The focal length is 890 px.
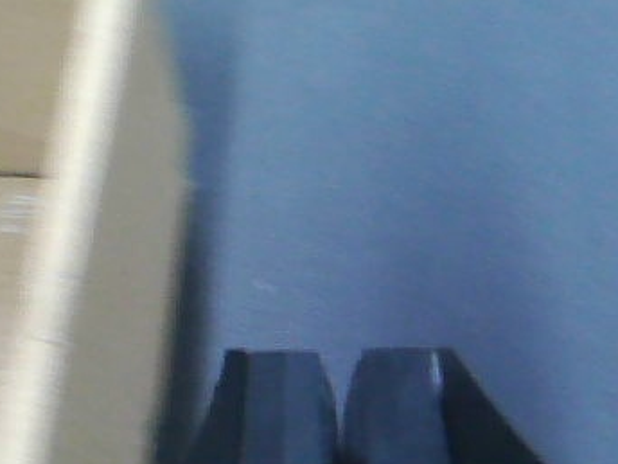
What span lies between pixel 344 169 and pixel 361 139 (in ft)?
0.071

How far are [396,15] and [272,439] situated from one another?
448 millimetres

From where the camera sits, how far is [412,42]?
0.501 m

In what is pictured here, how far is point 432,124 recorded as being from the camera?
1.605 ft

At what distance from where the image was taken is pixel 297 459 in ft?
0.301

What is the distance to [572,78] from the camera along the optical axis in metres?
0.489

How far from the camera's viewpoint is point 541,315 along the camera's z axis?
1.488 feet

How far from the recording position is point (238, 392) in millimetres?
104

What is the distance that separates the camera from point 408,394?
3.95 inches

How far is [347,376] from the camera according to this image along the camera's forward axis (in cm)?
47.5

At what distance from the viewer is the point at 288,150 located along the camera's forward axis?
497mm

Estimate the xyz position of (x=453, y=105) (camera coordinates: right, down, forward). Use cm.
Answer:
(8.1, -7.1, 49.3)

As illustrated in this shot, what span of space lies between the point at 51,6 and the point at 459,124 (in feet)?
0.769

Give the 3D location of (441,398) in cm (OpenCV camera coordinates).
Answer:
(1.5, 1.8, 9.9)

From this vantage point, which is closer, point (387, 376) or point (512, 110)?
point (387, 376)

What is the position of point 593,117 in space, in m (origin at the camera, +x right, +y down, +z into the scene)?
(0.156, -0.063, 0.482)

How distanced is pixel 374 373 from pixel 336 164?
0.383m

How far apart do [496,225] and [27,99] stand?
24.1 centimetres

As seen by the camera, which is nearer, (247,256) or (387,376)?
(387,376)

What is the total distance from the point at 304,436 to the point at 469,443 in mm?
17

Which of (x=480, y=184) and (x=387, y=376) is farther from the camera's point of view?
(x=480, y=184)
